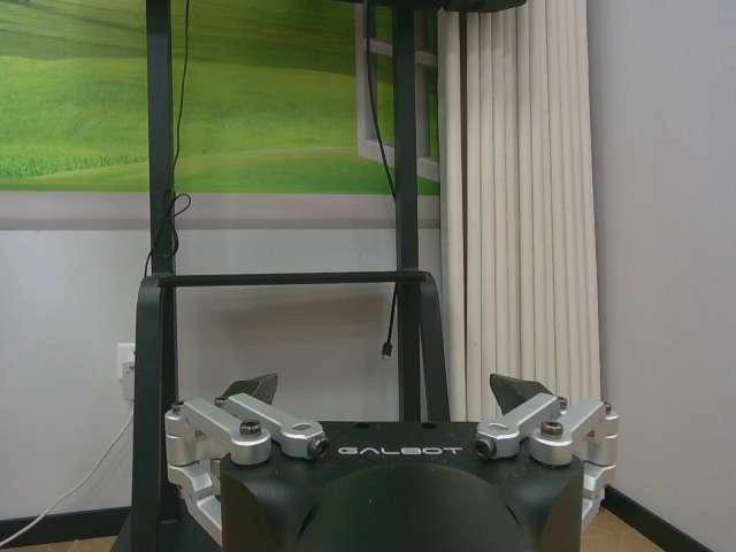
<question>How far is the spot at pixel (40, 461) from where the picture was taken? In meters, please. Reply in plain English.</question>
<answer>The depth is 1.002 m.</answer>
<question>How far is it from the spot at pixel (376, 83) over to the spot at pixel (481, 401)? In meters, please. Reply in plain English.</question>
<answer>About 0.808 m.</answer>
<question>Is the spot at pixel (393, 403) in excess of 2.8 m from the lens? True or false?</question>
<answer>False.</answer>
